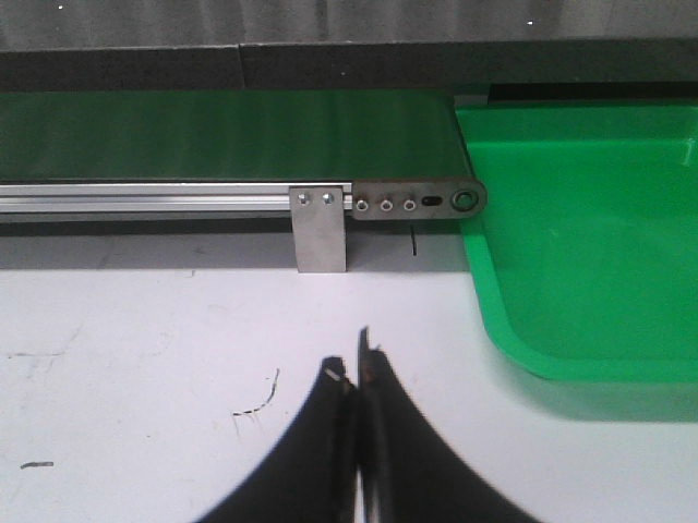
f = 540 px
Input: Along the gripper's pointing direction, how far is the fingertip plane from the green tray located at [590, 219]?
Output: Looks like 0.291 m.
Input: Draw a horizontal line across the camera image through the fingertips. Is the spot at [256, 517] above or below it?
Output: In the camera image, the spot at [256, 517] is below the fingertips.
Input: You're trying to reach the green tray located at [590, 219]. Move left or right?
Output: Right, judging by the image.
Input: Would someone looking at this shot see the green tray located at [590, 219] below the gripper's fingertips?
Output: No.
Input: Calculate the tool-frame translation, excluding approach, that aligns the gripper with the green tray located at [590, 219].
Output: It's 0.178 m to the right and 0.051 m down in the gripper's frame.
